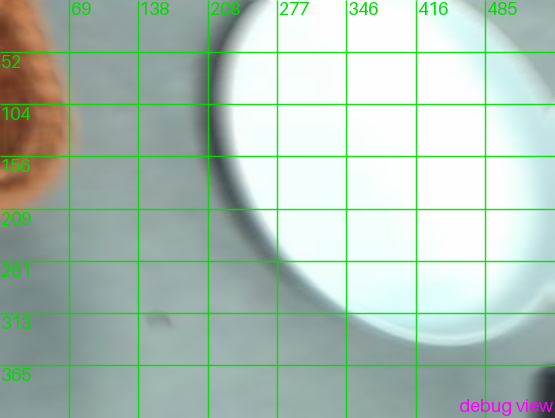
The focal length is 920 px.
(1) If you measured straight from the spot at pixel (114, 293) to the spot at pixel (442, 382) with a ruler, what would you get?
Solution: 15.0 centimetres
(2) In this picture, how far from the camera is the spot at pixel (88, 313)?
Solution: 34.6 centimetres
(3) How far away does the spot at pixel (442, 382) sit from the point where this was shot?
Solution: 40.6 centimetres
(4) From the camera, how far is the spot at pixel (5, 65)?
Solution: 31.0 centimetres
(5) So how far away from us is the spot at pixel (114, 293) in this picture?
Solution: 35.4 centimetres
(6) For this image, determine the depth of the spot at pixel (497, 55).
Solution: 47.5 centimetres
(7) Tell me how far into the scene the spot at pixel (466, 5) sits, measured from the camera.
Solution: 50.4 centimetres
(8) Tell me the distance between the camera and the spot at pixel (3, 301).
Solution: 33.4 centimetres
